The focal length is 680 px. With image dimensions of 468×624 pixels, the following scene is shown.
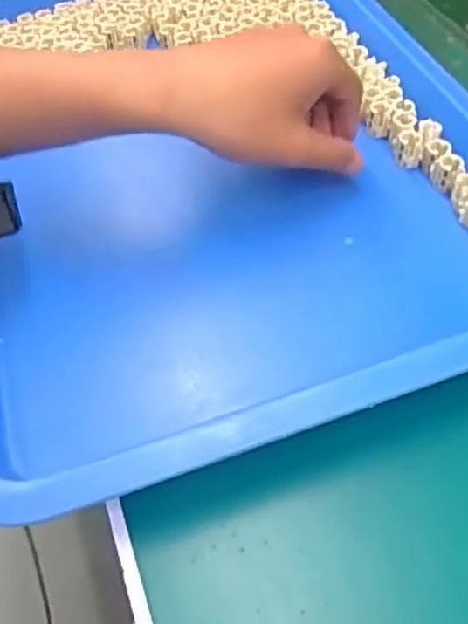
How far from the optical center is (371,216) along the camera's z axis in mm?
421

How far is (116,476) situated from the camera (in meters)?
0.294

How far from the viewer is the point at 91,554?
0.930 metres

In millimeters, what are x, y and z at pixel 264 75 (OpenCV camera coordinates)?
(15, -116, 317)

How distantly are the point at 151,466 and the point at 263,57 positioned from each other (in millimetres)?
197

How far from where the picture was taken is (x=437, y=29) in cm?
52.9

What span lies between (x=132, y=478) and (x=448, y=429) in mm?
159

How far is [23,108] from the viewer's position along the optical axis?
0.320 m

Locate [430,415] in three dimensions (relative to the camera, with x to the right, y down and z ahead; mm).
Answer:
(96, 48, 355)

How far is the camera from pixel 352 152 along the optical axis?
0.383m

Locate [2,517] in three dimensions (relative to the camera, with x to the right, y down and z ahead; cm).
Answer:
(-9.3, 7.9, 28.6)

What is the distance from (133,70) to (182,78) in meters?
0.024

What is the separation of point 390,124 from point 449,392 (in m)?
0.178

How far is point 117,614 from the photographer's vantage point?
910mm

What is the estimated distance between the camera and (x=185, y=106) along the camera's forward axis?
1.058 ft

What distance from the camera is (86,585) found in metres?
0.920
